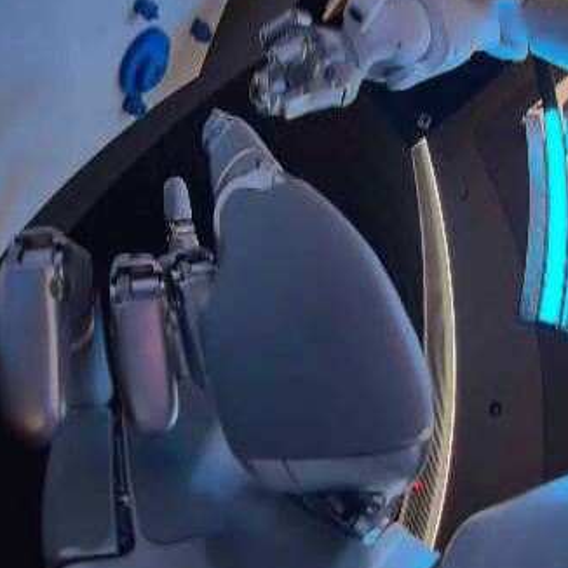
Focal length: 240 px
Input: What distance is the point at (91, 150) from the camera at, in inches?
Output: The depth is 7.0in.
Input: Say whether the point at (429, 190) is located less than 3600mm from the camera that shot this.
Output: yes
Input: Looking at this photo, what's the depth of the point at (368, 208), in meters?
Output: I'd estimate 1.410m.
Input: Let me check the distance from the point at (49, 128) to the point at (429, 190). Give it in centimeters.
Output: Best guess: 258.0cm.
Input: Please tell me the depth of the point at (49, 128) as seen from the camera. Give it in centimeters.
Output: 10.2cm or so.
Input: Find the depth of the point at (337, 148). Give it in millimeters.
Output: The depth is 1330mm.
